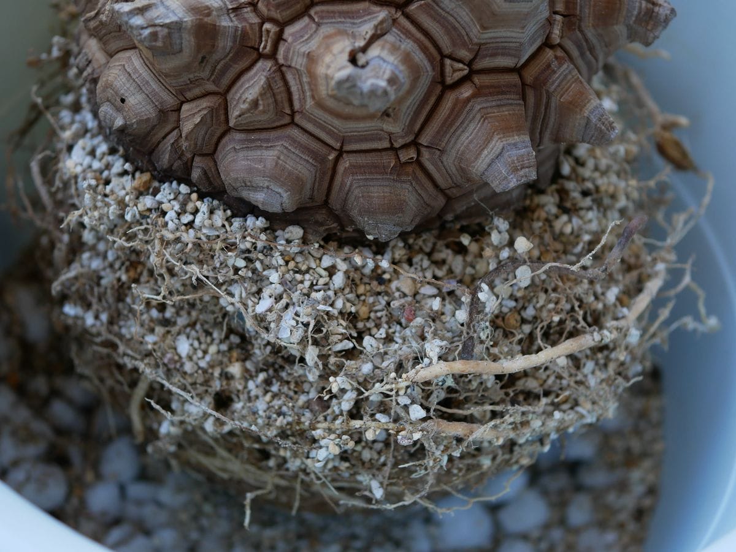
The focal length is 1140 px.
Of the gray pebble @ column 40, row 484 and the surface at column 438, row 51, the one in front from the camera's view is the surface at column 438, row 51.
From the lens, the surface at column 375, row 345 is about 22.0 cm away.
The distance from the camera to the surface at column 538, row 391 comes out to 23.2 cm.
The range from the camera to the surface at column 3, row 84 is 27.2 cm.
